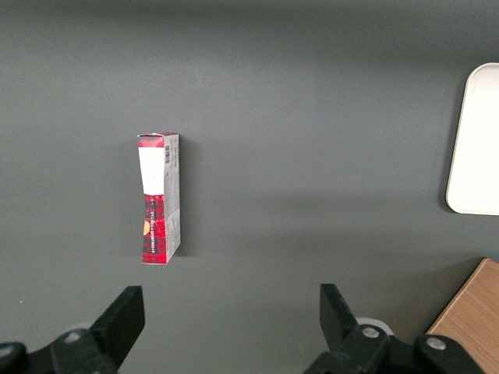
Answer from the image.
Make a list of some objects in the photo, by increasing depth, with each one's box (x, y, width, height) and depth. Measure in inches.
- red and white box: [138, 132, 43, 133]; 16.7 in
- brown wooden board: [427, 259, 72, 114]; 20.9 in
- white rectangular tray: [447, 63, 52, 152]; 21.0 in

